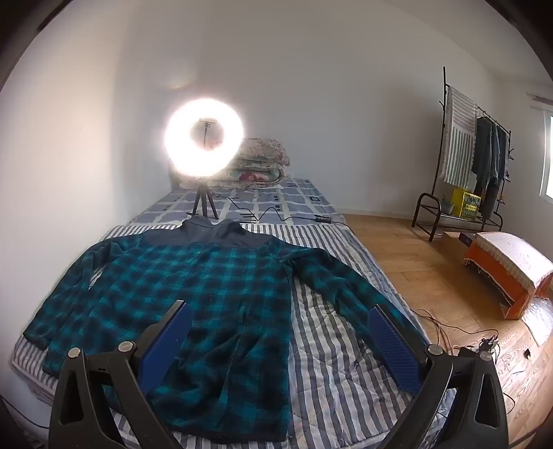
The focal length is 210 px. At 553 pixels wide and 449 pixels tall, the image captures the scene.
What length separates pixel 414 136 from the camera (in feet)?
5.613

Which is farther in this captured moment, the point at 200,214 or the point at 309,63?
the point at 309,63

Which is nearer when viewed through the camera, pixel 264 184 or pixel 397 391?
pixel 397 391

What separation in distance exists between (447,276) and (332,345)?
4.606 ft

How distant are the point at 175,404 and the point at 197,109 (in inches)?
35.65

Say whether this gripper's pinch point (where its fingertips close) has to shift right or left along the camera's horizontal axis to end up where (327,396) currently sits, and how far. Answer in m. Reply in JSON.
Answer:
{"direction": "right", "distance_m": 0.077}

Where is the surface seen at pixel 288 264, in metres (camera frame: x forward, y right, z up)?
(0.534, 0.034, -0.069)

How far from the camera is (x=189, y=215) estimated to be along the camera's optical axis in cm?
86.1

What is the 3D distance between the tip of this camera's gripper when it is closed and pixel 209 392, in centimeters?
23.4

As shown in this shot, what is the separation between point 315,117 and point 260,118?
1.609 feet

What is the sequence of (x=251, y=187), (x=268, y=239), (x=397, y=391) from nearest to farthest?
(x=397, y=391) → (x=268, y=239) → (x=251, y=187)

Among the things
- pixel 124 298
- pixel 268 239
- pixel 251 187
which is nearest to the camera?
pixel 124 298

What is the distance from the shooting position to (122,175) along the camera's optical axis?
80.1cm

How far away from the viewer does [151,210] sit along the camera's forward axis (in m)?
0.893

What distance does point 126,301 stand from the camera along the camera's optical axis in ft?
1.181

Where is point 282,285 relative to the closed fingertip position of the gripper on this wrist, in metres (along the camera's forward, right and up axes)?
(0.339, 0.016, -0.071)

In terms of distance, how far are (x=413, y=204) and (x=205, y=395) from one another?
100.26 inches

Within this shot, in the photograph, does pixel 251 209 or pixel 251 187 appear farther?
pixel 251 187

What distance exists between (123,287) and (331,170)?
74.39 inches

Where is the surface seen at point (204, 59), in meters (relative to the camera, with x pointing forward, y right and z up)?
(1.399, -0.646, 1.638)

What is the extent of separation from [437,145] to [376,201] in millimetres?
1051

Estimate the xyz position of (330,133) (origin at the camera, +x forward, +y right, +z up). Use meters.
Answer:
(1.742, 0.507, 0.945)

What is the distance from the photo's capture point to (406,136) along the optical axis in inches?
67.73

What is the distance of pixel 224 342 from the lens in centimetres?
32.1

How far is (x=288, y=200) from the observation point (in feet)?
3.739

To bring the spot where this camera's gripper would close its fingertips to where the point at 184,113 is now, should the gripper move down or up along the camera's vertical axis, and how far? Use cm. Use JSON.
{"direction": "up", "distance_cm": 53.7}

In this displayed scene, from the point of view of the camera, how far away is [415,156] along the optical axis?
1.810 m
